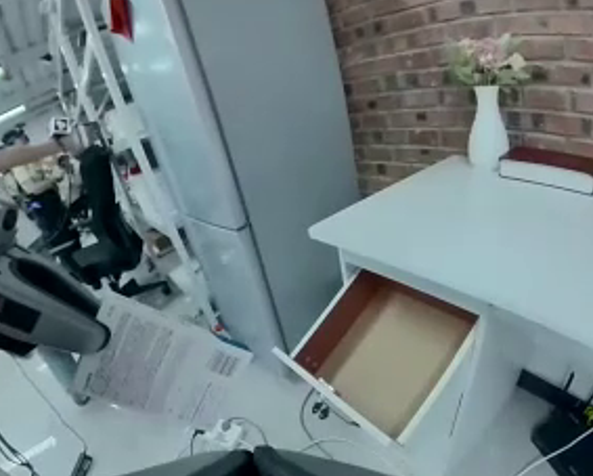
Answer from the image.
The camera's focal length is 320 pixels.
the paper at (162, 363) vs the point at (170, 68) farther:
point at (170, 68)
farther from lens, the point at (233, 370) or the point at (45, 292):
point at (233, 370)
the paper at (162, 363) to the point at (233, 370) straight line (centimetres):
6
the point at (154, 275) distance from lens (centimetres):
230
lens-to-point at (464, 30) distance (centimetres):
81
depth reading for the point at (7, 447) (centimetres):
100
